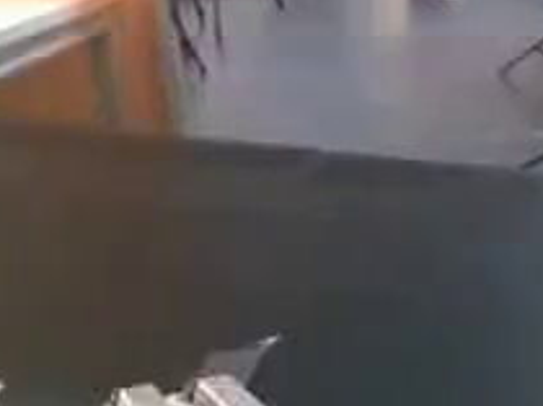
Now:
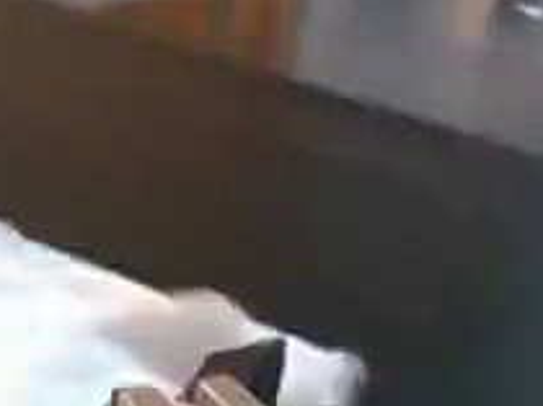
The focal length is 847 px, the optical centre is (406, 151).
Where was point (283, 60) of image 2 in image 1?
[173, 106]
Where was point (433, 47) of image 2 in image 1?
[355, 49]
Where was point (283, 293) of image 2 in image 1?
[107, 339]
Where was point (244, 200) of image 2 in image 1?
[80, 260]
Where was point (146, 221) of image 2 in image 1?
out of view
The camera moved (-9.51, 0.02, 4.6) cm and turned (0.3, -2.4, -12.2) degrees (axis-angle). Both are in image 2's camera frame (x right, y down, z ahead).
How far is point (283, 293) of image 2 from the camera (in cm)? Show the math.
Same point in image 1: (107, 339)
Lens distortion: small
Without the rotation = (107, 339) rotated by (-0.3, 2.4, 12.2) degrees = (113, 278)
Disparity in x = 113 - 283 = -170 px
Pixels from centre = 113 - 406 = -293 px
Depth = (focal length * move right - pixels from centre * move ahead) / disparity = (847 * (-9.51) - (-293) * 4.6) / (-170) = (-8054.97 - (-1347.8)) / (-170) = -6707.17 / (-170) = 39.5 cm
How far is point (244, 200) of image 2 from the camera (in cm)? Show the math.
Same point in image 1: (80, 260)
Lens distortion: small
Without the rotation = (80, 260) rotated by (-0.3, 2.4, 12.2) degrees = (104, 196)
Disparity in x = 104 - 244 = -140 px
Pixels from centre = 104 - 406 = -302 px
Depth = (focal length * move right - pixels from centre * move ahead) / disparity = (847 * (-9.51) - (-302) * 4.6) / (-140) = (-8054.97 - (-1389.2)) / (-140) = -6665.77 / (-140) = 47.6 cm
